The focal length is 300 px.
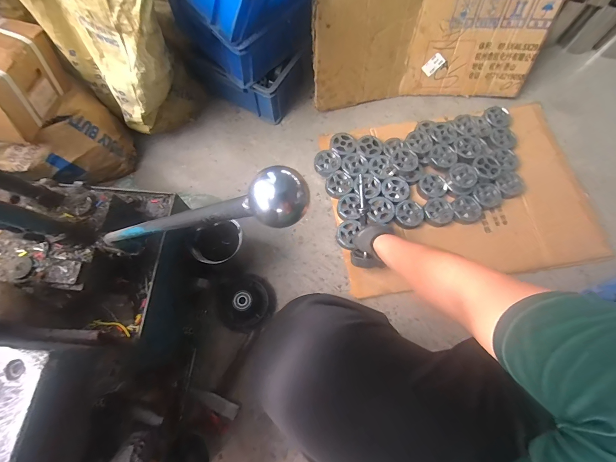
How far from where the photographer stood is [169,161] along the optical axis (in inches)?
36.20

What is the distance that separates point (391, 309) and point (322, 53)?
72.3 cm

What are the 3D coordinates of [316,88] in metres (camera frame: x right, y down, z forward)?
(0.026, -0.431, 0.908)

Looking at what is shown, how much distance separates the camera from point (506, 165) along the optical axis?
87.8cm

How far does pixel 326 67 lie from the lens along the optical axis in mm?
857

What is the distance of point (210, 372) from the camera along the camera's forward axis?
74.5cm

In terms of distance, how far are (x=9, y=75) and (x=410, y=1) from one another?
0.949 meters

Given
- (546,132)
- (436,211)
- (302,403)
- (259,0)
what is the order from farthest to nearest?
(546,132) > (436,211) > (259,0) > (302,403)

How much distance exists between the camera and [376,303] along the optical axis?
78.8cm

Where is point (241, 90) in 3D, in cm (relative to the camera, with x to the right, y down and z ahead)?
(-19.6, -41.3, 88.1)

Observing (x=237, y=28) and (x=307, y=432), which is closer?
(x=307, y=432)

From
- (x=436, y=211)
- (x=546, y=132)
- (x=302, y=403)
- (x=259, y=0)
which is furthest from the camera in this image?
(x=546, y=132)

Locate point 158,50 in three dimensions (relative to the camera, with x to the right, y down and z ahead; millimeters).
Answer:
(-301, -364, 601)

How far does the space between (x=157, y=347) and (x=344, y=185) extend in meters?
0.605

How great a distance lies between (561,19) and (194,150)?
4.321 feet

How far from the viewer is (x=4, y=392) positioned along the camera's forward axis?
12.58 inches

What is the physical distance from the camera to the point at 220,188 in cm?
90.1

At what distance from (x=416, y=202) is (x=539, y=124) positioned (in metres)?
0.532

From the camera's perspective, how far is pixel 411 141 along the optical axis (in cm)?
89.1

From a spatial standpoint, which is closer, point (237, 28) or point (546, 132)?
point (237, 28)

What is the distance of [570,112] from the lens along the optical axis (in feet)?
3.444

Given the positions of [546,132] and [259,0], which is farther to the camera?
[546,132]

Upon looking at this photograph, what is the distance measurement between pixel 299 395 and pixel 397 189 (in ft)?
2.246
